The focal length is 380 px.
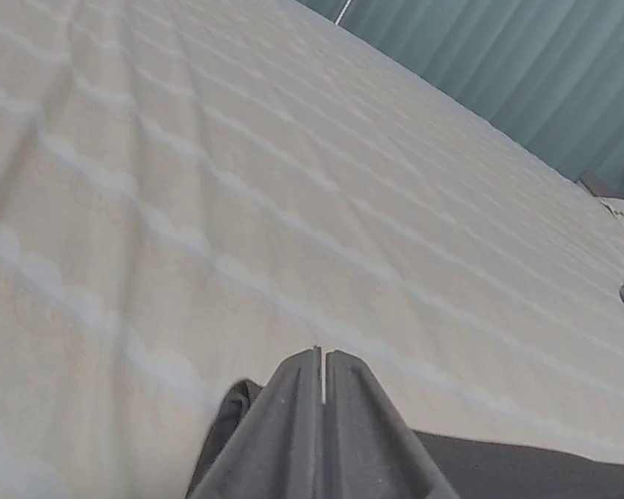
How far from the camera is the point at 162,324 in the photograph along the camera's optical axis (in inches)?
7.50

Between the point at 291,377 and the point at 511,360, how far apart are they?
0.293 metres

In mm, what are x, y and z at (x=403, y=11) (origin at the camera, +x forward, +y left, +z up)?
(1286, -361, 918)

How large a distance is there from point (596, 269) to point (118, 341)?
0.770 metres

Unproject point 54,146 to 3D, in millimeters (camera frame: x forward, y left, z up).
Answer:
(219, 171, 61)

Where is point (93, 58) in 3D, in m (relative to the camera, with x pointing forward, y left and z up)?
(0.302, 0.209, 0.170)

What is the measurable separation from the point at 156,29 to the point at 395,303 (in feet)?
1.392

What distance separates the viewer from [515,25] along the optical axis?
4.048 feet

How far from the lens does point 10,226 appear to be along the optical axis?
17.2 centimetres

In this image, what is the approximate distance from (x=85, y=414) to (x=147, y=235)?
0.359 ft

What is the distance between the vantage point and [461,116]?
972 millimetres

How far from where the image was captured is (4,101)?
0.706 feet

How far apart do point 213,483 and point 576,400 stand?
38.6 cm

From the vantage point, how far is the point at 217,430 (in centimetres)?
16.5

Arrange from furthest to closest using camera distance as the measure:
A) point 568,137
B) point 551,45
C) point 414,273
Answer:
point 568,137
point 551,45
point 414,273

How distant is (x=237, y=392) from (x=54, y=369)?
0.269 feet

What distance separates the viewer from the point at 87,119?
0.250 metres

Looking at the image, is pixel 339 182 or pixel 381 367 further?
pixel 339 182

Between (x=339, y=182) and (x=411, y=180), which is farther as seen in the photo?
(x=411, y=180)

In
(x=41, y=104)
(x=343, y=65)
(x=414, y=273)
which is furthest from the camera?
(x=343, y=65)

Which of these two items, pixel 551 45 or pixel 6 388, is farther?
pixel 551 45

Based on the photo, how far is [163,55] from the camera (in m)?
0.371

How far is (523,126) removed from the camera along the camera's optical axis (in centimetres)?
147.1
